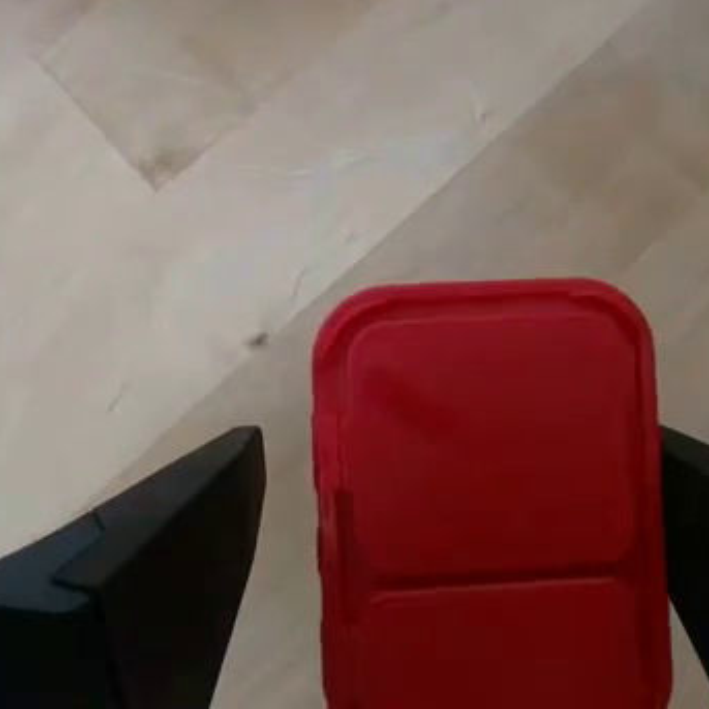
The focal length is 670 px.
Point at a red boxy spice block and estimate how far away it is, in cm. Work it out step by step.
Pixel: (486, 426)
Endpoints: (318, 506), (657, 491)
Size in pixels = √((657 - 318)² + (506 - 491)²) = 339 px
Actual size ≈ 4.5 cm
Distance from the camera = focal length · actual size / size in pixels = 670 · 4.5 / 339 = 8.9 cm
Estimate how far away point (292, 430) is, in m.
0.169
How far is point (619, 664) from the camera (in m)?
0.089
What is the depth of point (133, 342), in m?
0.168
